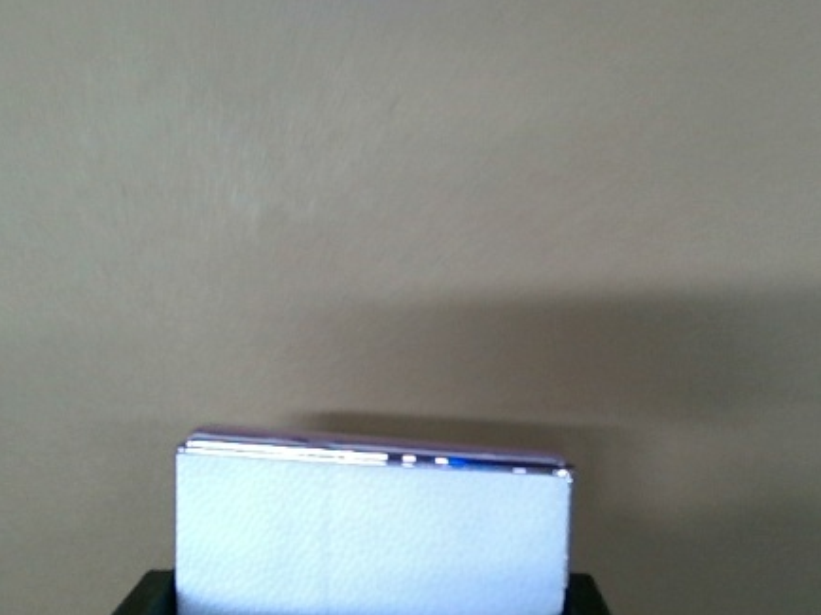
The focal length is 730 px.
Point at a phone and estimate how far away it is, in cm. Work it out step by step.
Pixel: (371, 585)
Endpoints: (178, 606), (560, 606)
Size in the image = 560 − 178 = 382 px
Actual size ≈ 7.1 cm
Distance = focal length × actual size ÷ size in the image = 730 × 7.1 ÷ 382 = 13.6 cm
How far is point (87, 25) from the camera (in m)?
0.173
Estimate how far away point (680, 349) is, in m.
0.172
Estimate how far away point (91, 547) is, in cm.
18.8
